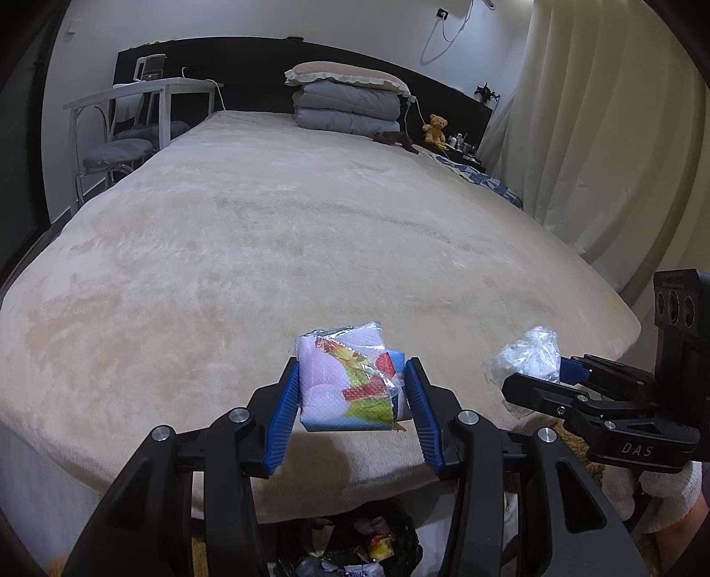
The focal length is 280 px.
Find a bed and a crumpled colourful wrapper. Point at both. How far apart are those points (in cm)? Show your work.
Bed: pixel (310, 231), depth ≈ 34.6 cm
Crumpled colourful wrapper: pixel (350, 377), depth ≈ 10.6 cm
Gap in the image plane ≈ 13.0 cm
Depth gap = 34.6 − 10.6 = 24.0 cm
Distance = √(gap in the image plane² + depth gap²) = √(13.0² + 24.0²) = 27.3 cm
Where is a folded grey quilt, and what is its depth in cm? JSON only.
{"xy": [349, 108], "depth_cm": 124.1}
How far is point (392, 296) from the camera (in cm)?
29.7
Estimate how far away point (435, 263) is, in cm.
37.4
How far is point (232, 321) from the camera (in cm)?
20.9
